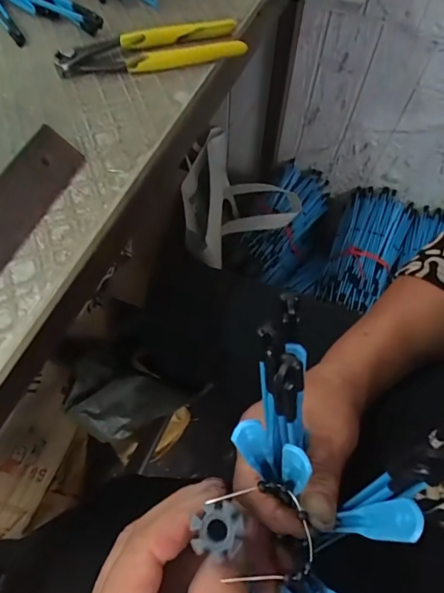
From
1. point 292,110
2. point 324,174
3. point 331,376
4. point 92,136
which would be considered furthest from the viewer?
point 324,174

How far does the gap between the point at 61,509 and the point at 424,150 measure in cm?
101.4

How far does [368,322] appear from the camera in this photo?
0.287m

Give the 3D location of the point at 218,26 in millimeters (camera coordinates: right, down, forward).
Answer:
(-3, -248, 366)

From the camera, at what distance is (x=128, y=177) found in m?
0.299

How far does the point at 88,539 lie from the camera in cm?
87.4

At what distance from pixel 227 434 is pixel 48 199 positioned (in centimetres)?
78.6

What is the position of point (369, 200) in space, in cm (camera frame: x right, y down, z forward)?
(30.5, -19.8, 82.2)

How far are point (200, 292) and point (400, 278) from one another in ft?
1.231

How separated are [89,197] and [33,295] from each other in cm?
8.4

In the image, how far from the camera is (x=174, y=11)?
0.396 meters

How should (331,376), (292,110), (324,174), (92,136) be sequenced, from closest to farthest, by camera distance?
(331,376) → (92,136) → (292,110) → (324,174)

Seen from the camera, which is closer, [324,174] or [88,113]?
[88,113]

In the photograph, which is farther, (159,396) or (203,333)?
(159,396)

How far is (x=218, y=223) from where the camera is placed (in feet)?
2.248

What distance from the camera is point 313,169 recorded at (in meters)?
0.848

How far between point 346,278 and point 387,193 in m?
0.219

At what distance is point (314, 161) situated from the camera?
2.725 ft

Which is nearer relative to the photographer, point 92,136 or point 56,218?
point 56,218

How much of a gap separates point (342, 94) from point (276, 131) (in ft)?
0.533

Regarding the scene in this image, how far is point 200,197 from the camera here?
71.9 centimetres

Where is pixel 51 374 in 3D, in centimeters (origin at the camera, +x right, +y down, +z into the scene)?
(-29.5, 13.5, 69.3)

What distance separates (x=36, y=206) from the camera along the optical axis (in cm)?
28.2
